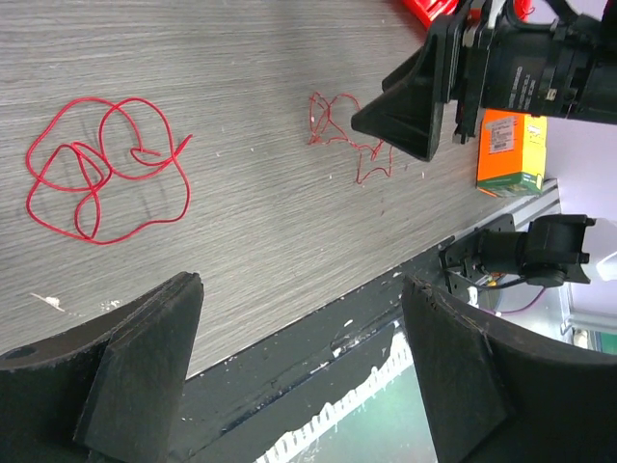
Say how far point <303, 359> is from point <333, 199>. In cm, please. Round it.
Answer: 17
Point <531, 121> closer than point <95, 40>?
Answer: No
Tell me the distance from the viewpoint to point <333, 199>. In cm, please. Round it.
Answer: 41
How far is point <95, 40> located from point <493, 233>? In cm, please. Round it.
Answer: 52
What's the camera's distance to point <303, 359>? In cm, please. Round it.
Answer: 38
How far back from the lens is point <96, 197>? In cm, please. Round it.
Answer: 25
